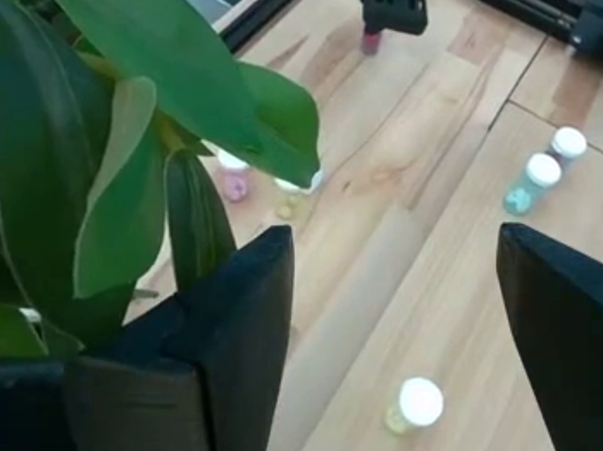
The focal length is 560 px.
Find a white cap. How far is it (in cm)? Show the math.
Pixel: (421, 396)
Endpoints: (398, 401), (441, 401)
Size in the image = 441 − 398 = 43 px
Actual size ≈ 2.6 cm
Depth = focal length × actual size ÷ size in the image = 560 × 2.6 ÷ 43 = 33.9 cm
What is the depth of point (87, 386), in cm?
3.7
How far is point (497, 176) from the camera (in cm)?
50.7
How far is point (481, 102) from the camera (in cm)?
61.5
